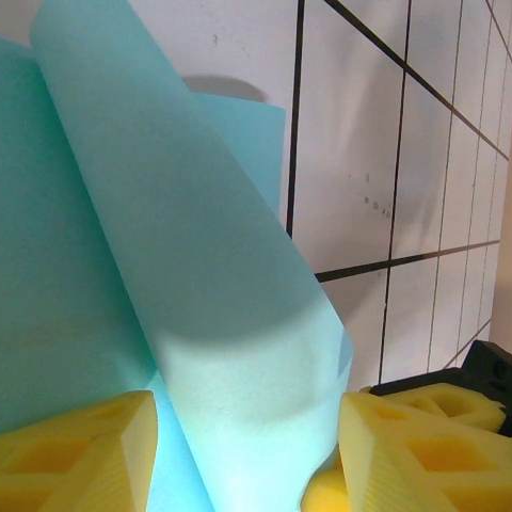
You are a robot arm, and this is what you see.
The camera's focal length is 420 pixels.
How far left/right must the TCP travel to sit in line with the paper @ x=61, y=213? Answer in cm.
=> Compared with the fingertips, the paper @ x=61, y=213 sits off to the side by 3.5 cm to the left.
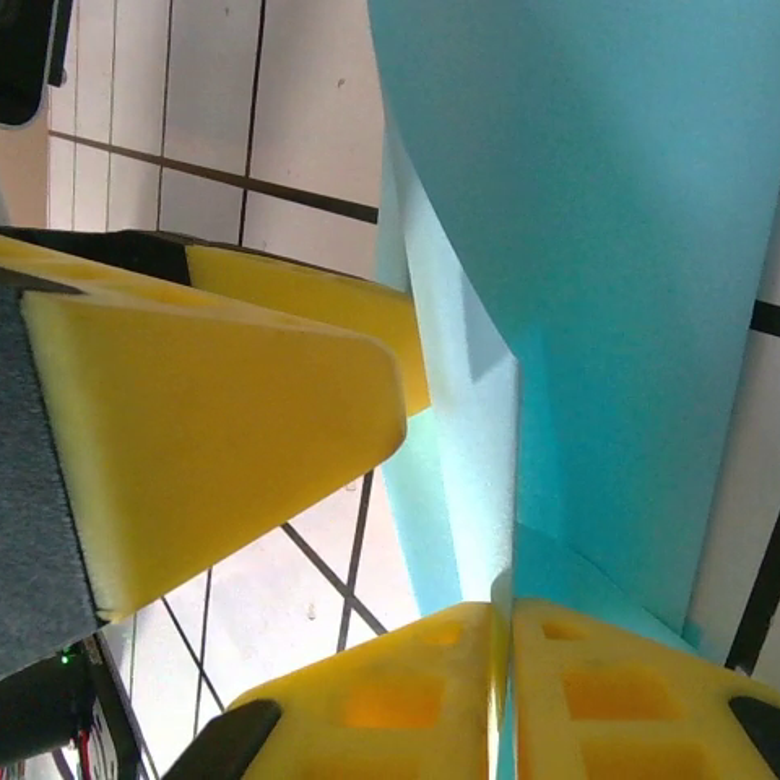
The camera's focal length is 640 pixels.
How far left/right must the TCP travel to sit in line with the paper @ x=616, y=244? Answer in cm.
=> Compared with the fingertips, the paper @ x=616, y=244 sits off to the side by 1.9 cm to the right.
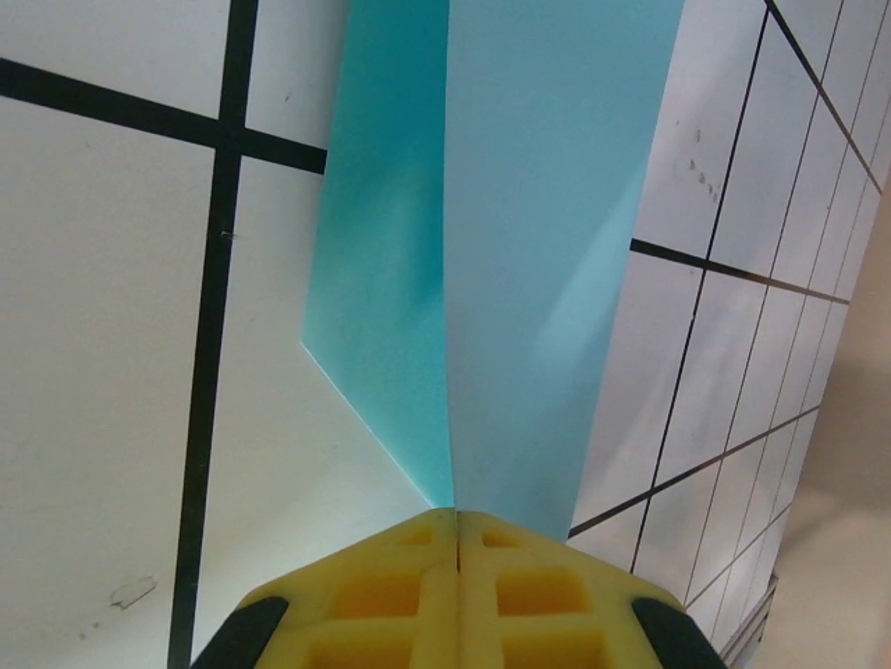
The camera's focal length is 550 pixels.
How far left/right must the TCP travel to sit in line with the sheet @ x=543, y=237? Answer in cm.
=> Compared with the fingertips, the sheet @ x=543, y=237 sits off to the side by 2.4 cm to the right.
